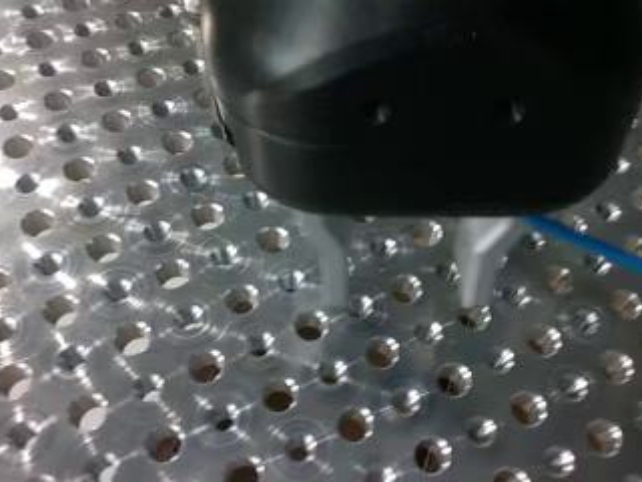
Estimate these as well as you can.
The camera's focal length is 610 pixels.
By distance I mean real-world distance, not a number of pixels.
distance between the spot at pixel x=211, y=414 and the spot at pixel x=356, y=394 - 1.4 inches
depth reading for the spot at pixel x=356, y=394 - 6.0 inches
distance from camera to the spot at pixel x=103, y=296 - 6.5 inches
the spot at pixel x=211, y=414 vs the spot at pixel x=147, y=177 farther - the spot at pixel x=147, y=177
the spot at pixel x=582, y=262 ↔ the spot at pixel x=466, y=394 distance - 2.2 inches
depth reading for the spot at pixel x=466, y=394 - 6.1 inches
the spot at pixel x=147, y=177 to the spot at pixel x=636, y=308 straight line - 5.8 inches
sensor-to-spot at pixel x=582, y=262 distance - 6.9 inches
